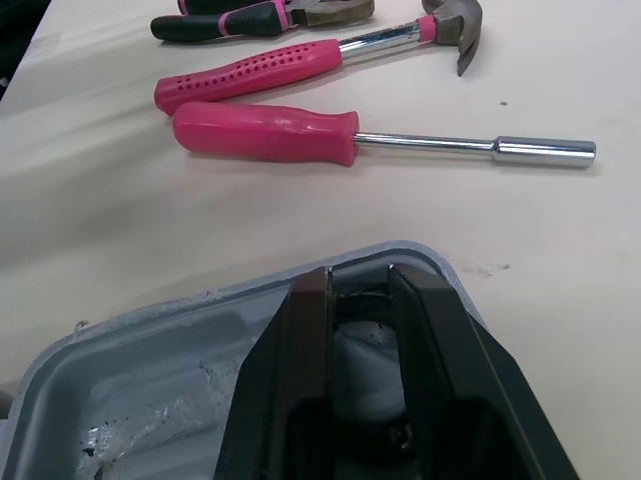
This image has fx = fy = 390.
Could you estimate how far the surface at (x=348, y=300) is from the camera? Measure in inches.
4.2
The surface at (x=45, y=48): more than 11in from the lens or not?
yes
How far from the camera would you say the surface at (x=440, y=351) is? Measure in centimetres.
6.4
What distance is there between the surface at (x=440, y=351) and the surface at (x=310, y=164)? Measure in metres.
0.139
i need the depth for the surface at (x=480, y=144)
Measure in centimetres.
16.2
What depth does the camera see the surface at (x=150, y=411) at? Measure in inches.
4.6
